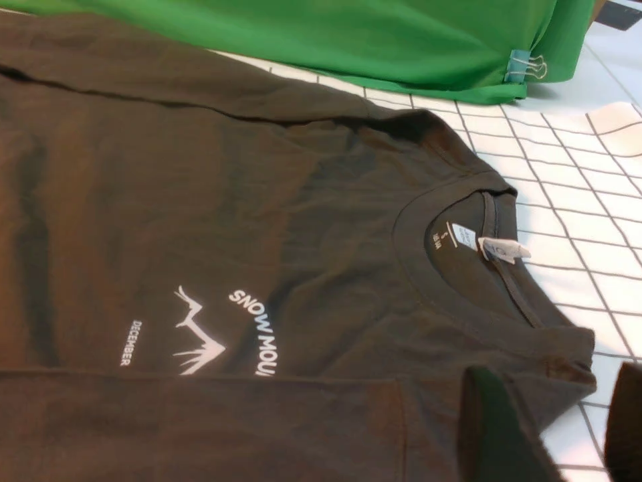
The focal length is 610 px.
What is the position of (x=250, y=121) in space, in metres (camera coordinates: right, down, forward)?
(-0.058, -0.098, 0.502)

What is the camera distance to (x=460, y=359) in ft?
1.04

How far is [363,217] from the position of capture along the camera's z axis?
0.41 m

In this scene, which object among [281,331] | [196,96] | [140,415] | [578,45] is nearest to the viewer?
[140,415]

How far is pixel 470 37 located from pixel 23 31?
0.41m

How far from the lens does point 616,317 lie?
362 mm

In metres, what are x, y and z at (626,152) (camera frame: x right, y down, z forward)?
(0.289, -0.084, 0.570)

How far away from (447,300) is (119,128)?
27.4cm

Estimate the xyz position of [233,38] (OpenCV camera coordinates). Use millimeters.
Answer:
(-87, -203, 618)

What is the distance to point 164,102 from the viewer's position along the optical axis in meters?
0.50

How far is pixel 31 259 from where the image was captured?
336mm

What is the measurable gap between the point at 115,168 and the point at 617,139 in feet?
1.52

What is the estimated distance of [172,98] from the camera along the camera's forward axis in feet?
1.65

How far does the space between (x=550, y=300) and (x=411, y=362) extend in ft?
0.36

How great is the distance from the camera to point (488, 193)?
1.491ft

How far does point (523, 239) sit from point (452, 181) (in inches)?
2.99

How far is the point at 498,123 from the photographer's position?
57.8 centimetres

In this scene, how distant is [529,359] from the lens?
32.4 cm

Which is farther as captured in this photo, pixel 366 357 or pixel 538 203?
pixel 538 203

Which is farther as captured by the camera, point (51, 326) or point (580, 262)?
point (580, 262)

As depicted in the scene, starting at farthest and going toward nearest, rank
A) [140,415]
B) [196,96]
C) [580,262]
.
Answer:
1. [196,96]
2. [580,262]
3. [140,415]

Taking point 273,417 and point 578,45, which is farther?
point 578,45

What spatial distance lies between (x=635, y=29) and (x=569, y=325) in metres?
0.78
